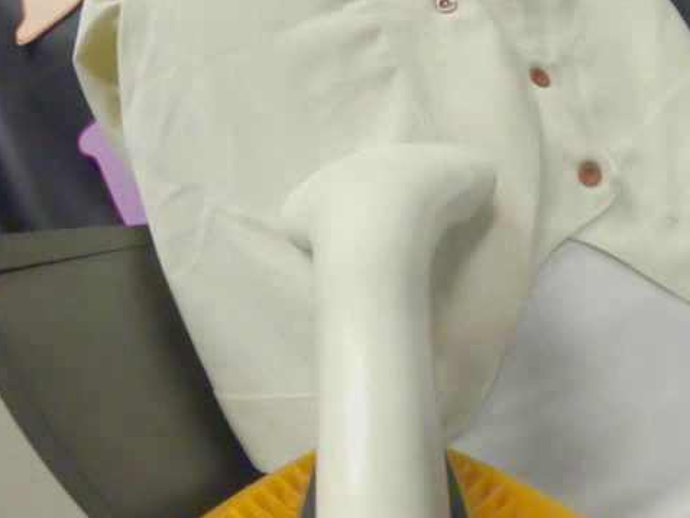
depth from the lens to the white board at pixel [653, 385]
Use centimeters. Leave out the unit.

24.6

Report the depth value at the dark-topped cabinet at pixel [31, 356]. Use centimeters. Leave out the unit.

14.8

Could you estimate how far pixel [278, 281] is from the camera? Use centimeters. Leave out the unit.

26.5

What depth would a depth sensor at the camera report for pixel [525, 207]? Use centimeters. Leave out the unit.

26.0

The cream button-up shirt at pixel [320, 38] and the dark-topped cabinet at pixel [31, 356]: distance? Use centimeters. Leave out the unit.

25.5

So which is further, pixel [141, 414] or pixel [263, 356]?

pixel [263, 356]

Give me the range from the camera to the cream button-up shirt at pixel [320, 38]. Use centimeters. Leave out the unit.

26.9

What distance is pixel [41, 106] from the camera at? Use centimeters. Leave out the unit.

64.7

